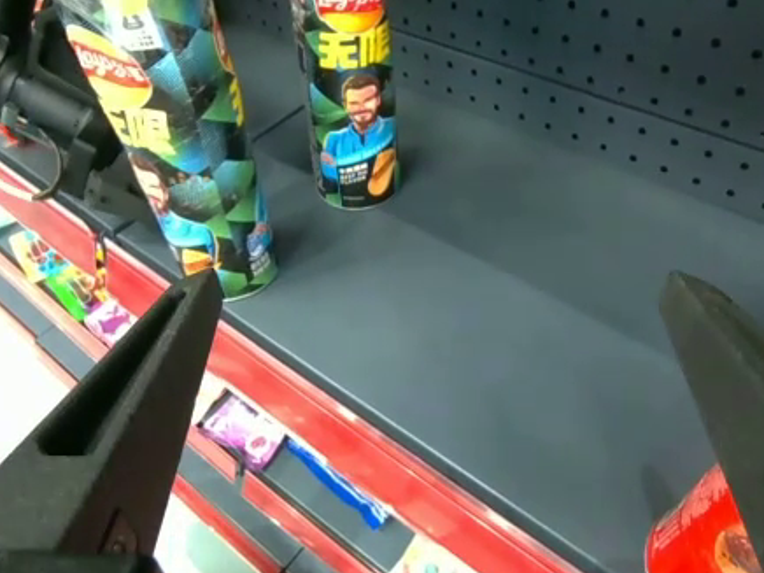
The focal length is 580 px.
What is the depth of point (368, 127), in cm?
38.4
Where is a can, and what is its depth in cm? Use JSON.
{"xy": [144, 35], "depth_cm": 23.9}
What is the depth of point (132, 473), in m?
0.088
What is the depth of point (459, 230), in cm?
42.3
